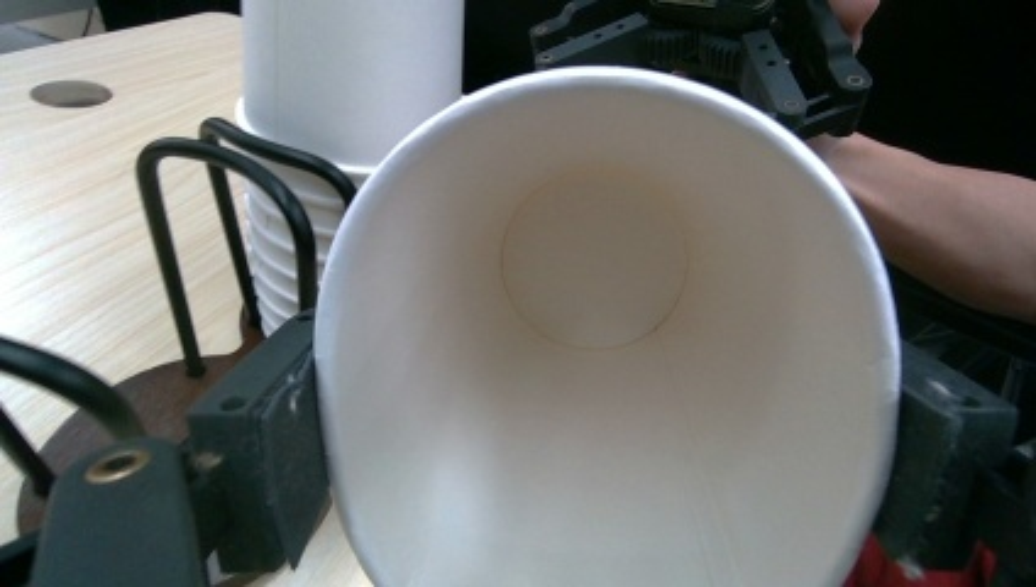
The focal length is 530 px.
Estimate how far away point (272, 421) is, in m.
0.06
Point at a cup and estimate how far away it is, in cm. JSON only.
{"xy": [597, 368], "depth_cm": 14.6}
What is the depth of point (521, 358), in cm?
14.1
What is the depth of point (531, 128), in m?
0.08
